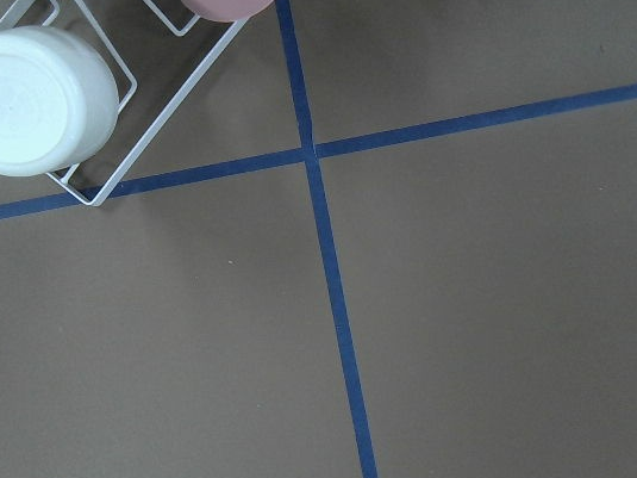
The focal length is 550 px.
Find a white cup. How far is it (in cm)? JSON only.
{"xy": [29, 101], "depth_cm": 22.8}
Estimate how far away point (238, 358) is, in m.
0.381
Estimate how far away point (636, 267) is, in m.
0.369
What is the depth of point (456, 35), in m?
0.376
